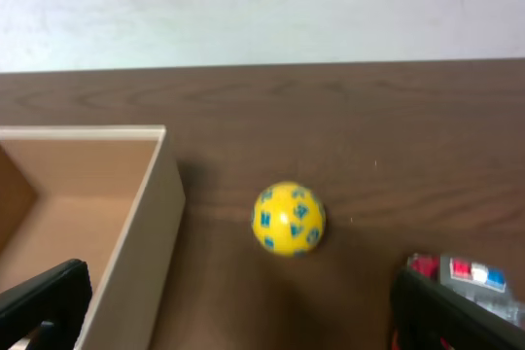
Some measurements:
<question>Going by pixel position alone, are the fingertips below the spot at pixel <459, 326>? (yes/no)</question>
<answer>No.</answer>
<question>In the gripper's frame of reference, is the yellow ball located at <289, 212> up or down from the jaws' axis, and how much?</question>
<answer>6.5 cm down.</answer>
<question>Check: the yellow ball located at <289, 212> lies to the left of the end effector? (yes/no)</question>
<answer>No.</answer>
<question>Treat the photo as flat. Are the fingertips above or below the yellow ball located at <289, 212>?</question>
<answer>Below.</answer>
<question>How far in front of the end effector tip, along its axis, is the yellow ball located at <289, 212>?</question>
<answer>About 15.1 cm.</answer>
